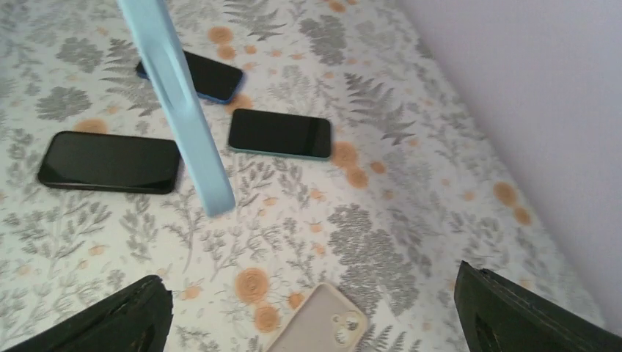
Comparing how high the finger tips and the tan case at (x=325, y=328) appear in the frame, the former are higher.
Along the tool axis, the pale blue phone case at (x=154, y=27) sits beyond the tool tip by 3.5 centimetres.
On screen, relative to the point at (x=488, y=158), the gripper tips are lower.
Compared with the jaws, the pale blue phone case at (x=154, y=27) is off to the left.
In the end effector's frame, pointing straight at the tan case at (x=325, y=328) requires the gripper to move down.
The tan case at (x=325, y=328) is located 29.7 centimetres from the end effector's fingertips.
